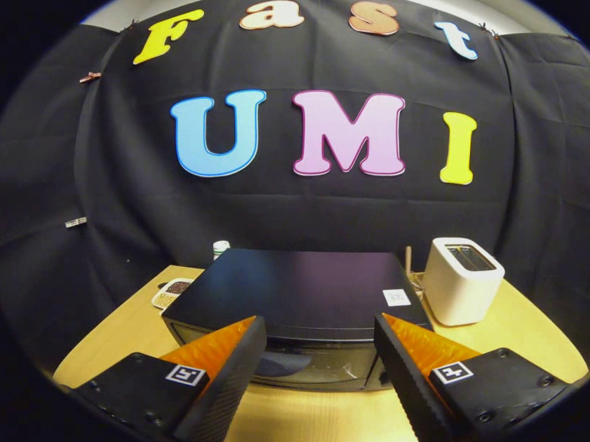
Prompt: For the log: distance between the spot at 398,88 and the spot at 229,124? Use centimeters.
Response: Approximately 60.4 cm.

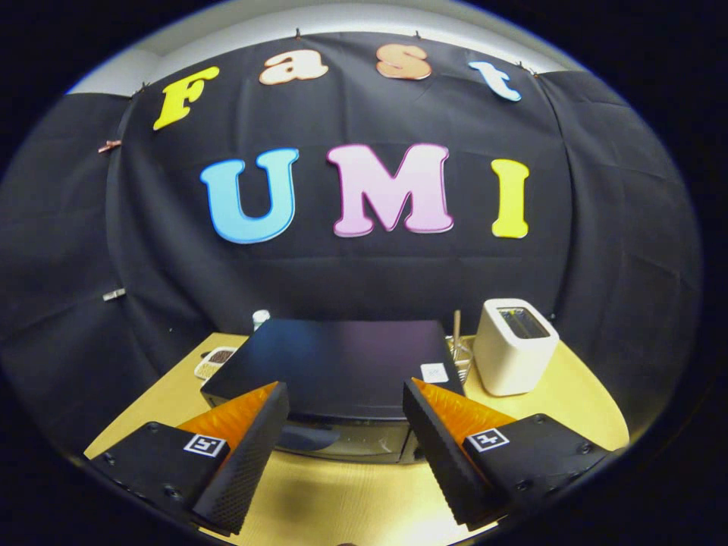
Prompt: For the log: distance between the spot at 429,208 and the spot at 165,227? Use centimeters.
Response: Approximately 91.4 cm.

